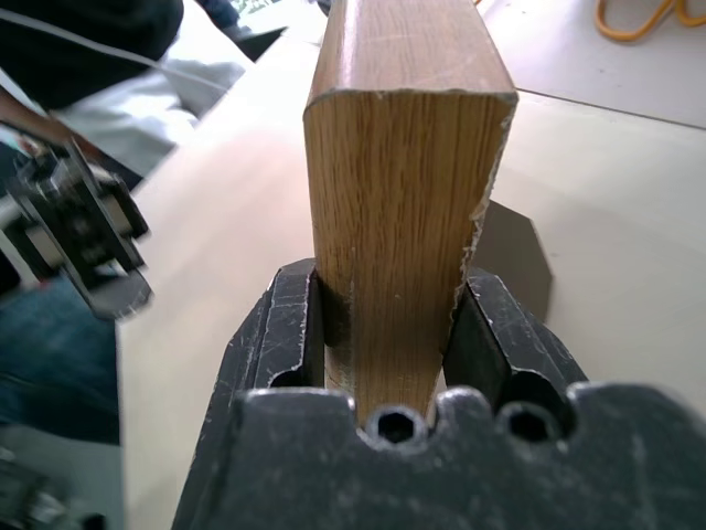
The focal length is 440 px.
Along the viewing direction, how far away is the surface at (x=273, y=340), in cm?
Around 6.5 cm.

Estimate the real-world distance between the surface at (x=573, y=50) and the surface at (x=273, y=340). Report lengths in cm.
It comes to 30.6 cm.

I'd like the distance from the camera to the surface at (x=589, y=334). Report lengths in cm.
17.7 cm, roughly.

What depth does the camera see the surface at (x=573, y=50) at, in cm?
Looks like 28.0 cm.

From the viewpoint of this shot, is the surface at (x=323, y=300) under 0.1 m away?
yes

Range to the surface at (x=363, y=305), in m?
The surface at (x=363, y=305) sits about 0.078 m away.

